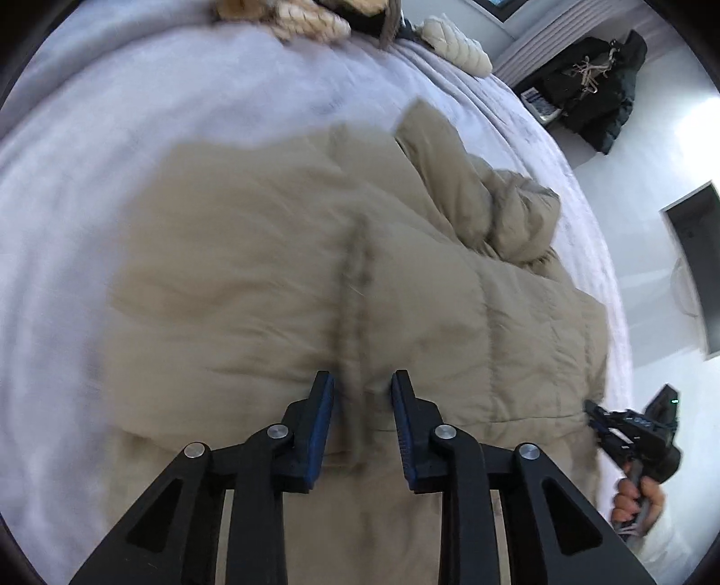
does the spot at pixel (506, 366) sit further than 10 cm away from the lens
Yes.
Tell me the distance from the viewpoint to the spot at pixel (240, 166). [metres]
Approximately 0.131 m.
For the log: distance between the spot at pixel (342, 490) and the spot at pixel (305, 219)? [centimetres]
Approximately 14.2 cm.
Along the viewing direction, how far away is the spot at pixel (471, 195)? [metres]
Approximately 0.197 m.
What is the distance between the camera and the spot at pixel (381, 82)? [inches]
Approximately 13.0 in.
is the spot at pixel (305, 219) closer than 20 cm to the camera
Yes.
